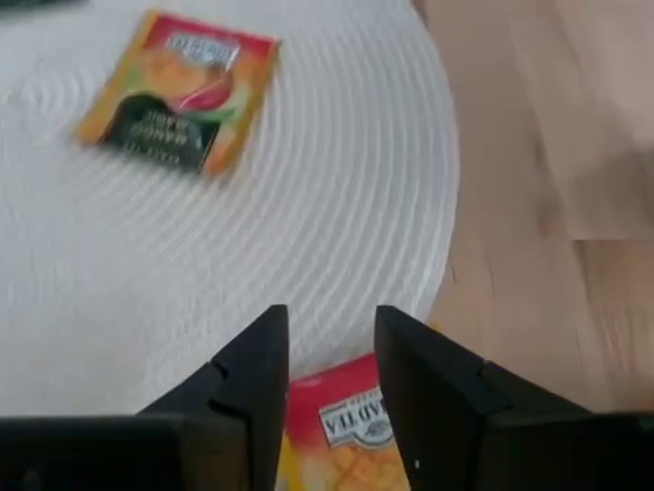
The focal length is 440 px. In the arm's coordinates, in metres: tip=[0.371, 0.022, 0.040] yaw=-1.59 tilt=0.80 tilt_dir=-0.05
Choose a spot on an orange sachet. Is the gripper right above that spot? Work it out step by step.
Orange sachet: pixel (345, 430)
Going straight down, the gripper lands at: (323, 358)
Offset right in the picture ≈ 0.005 m
Offset up in the picture ≈ -0.023 m
Picture right, in the arm's axes = (cos(yaw), sin(yaw)) = (cos(-1.59), sin(-1.59)) = (-0.019, -1.000)
Picture up, in the arm's axes = (-sin(yaw), cos(yaw)) = (1.000, -0.019)
Move = offset right · picture right + offset up · picture up = 0.005 · (-0.019, -1.000) + (-0.023) · (1.000, -0.019) = (-0.023, -0.005) m
New position = tip + move = (0.371, 0.022) + (-0.023, -0.005) = (0.348, 0.017) m
Distance to move = √((-0.023)² + (-0.005)²) = 0.024 m
Lined up (within 0.02 m)? 0.024 ≥ 0.02, so no
